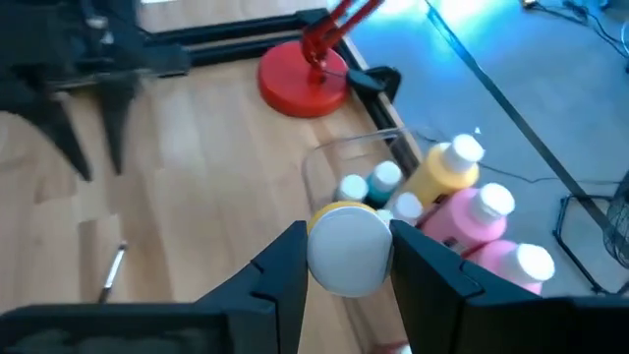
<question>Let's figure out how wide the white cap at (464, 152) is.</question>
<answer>Somewhere near 33 millimeters.</answer>
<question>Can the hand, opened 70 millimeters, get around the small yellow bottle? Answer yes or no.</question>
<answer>yes</answer>
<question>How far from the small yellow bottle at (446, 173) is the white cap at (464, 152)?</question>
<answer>26 millimeters or so.</answer>
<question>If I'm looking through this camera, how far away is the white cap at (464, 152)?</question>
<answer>265 millimeters or so.</answer>
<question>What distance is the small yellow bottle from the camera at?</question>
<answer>About 283 millimeters.</answer>
